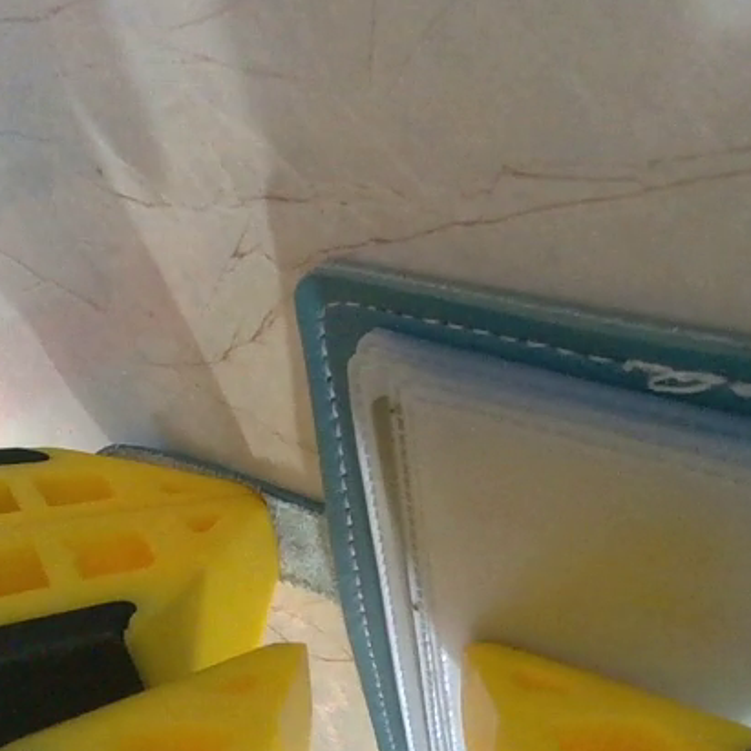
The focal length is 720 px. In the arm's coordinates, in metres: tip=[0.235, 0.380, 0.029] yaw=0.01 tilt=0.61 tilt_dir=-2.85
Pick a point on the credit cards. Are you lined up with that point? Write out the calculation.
Credit cards: pixel (585, 534)
Spot straight below the gripper: (418, 636)
Gap right in the picture ≈ 0.019 m
Gap up in the picture ≈ 0.031 m
Picture right, in the arm's axes = (cos(yaw), sin(yaw)) = (cos(0.01), sin(0.01)) = (1.000, 0.010)
Picture up, in the arm's axes = (-sin(yaw), cos(yaw)) = (-0.010, 1.000)
Move = gap right × picture right + gap up × picture up = 0.019 × (1.000, 0.010) + 0.031 × (-0.010, 1.000) = (0.019, 0.031) m
Goal = tip + move = (0.235, 0.380) + (0.019, 0.031) = (0.254, 0.411) m
Length of the move = √(0.019² + 0.031²) = 0.036 m
Lined up (within 0.02 m)? 0.036 ≥ 0.02, so no
